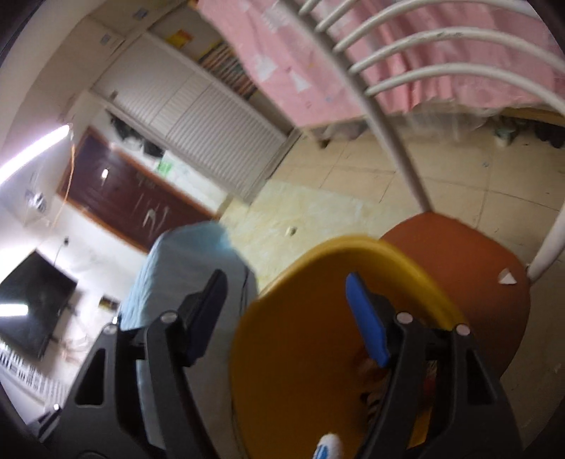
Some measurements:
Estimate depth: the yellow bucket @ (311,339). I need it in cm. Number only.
25.6
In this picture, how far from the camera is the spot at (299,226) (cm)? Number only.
135.5
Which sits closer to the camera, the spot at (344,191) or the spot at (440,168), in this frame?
spot at (440,168)
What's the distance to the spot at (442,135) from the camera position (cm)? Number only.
72.4
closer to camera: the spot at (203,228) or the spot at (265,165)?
spot at (203,228)
